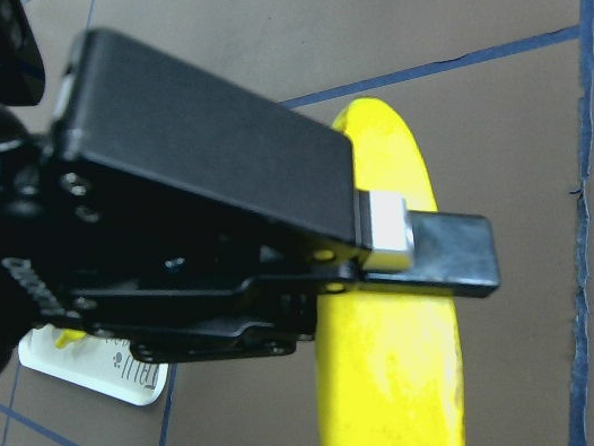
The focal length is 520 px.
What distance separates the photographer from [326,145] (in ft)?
0.376

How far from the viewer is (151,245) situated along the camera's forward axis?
0.368ft

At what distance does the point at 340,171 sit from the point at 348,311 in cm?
3.4

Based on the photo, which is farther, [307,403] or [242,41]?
[242,41]

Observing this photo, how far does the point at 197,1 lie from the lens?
2.257 feet

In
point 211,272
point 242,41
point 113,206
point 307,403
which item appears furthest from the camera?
point 242,41

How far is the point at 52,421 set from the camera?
2.327 ft

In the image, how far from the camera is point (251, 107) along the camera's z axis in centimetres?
10.4

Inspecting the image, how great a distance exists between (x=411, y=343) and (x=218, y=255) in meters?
0.049

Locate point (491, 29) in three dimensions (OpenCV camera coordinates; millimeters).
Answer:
(146, -145, 384)

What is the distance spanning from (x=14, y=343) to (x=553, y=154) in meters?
0.318

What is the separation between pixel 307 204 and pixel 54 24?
1.112 m

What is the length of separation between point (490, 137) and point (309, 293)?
0.288m

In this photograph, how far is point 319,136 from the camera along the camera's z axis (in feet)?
0.375

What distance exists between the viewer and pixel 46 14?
1.082 meters

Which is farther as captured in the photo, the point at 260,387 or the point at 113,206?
the point at 260,387

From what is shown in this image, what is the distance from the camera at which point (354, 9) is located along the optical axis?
48.8 cm

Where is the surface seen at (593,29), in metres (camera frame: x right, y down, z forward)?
(0.194, -0.127, 0.333)

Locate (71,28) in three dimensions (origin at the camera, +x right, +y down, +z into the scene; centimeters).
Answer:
(-40.9, -35.4, 97.2)

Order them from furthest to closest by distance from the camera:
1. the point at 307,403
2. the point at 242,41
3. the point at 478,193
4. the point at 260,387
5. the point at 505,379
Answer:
the point at 242,41 → the point at 260,387 → the point at 307,403 → the point at 478,193 → the point at 505,379

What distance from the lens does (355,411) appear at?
4.55 inches

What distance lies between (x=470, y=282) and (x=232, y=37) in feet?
1.828

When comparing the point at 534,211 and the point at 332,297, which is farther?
the point at 534,211
